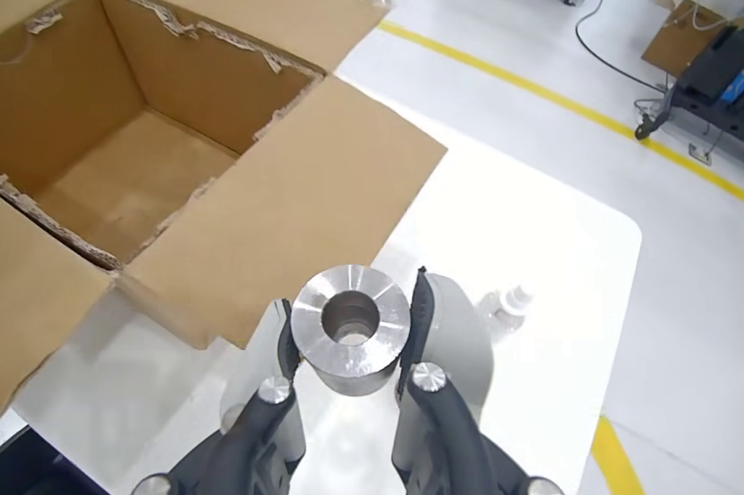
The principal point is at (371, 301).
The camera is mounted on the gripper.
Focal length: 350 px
Q1. Assuming the axes x right, y down, z forward, what is the location of the white bottle in centimetres relative to the camera?
A1. (11.0, 0.9, 26.8)

Q2. Along the camera axes (x right, y down, z forward), how far is the metal cylinder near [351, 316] from the camera in each direction? Give signed values in centimetres.
A2. (-0.4, 0.6, 11.7)

